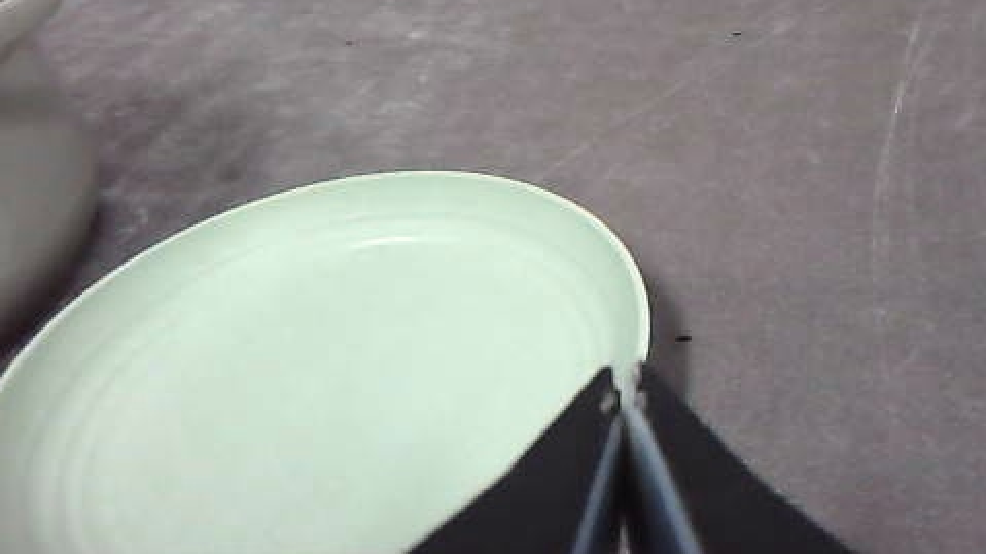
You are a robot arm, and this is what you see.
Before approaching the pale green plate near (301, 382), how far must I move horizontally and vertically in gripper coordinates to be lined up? 105 millimeters left, 90 millimeters down.
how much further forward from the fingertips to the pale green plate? 147 millimeters.
